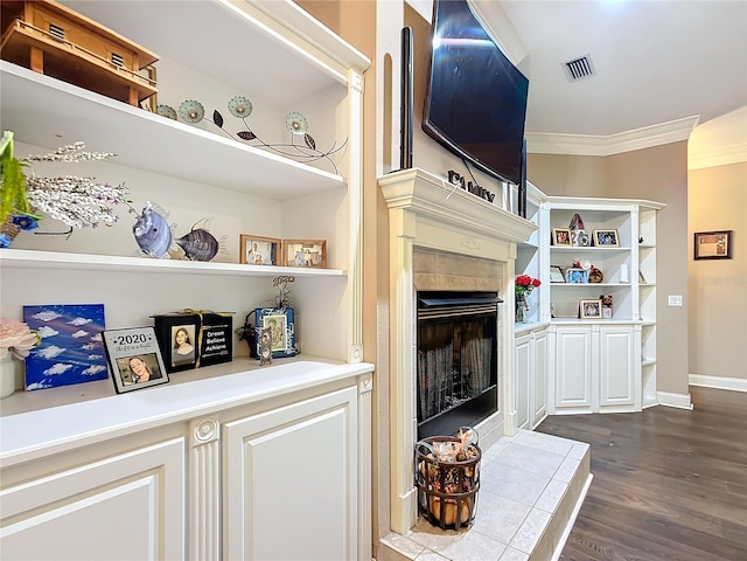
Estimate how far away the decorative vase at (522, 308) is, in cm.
353.4
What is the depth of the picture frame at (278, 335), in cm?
156.3
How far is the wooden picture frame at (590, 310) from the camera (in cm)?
412.9
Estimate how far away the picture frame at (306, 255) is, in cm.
151.3
